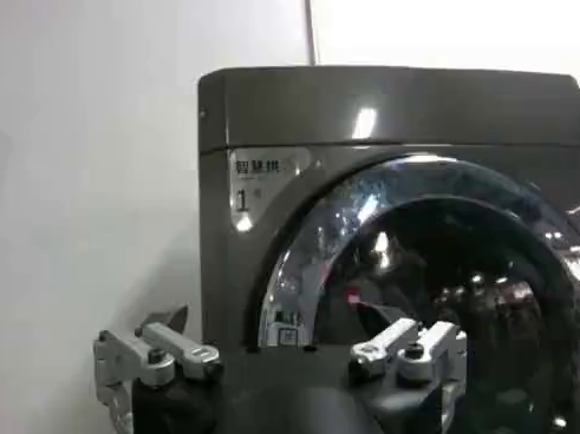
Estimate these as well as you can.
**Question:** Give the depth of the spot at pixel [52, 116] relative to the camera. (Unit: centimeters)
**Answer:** 131cm.

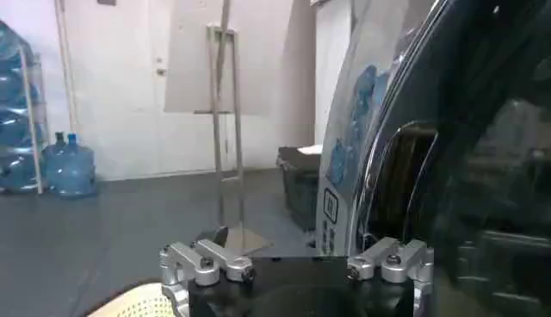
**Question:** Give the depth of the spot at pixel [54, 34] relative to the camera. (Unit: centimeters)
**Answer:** 244cm.

